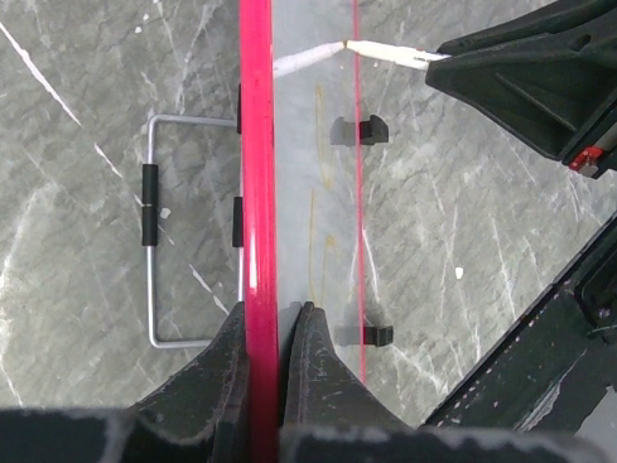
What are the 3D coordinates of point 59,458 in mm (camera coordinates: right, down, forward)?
(-16, 15, 35)

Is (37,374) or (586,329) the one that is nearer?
(37,374)

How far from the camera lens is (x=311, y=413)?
7.8 cm

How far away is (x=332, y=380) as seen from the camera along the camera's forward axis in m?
0.093

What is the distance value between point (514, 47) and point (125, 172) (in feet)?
0.785

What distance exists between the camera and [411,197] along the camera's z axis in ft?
1.444

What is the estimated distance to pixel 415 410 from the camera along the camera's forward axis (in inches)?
16.99

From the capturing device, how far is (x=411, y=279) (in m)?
0.436

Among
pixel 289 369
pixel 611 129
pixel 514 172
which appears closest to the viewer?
pixel 289 369

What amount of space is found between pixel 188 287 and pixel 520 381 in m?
0.304

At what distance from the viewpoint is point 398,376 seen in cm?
42.7

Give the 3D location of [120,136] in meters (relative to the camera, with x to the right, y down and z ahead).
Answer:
(-0.122, -0.061, 0.353)

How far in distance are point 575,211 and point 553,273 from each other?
0.065 meters

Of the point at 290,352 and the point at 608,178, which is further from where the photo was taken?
the point at 608,178

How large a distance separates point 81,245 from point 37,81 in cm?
10.4

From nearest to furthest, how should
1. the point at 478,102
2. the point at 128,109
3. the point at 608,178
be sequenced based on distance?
the point at 478,102 → the point at 128,109 → the point at 608,178

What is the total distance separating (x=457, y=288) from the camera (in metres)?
0.454

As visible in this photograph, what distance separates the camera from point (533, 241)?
49.0cm

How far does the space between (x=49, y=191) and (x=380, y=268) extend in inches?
9.45

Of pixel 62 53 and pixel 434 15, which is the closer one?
pixel 62 53

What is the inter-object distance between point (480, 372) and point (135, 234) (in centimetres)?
30.6

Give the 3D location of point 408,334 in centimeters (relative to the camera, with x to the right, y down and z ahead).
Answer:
(7.9, 8.3, 43.2)

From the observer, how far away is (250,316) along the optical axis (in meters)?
0.099
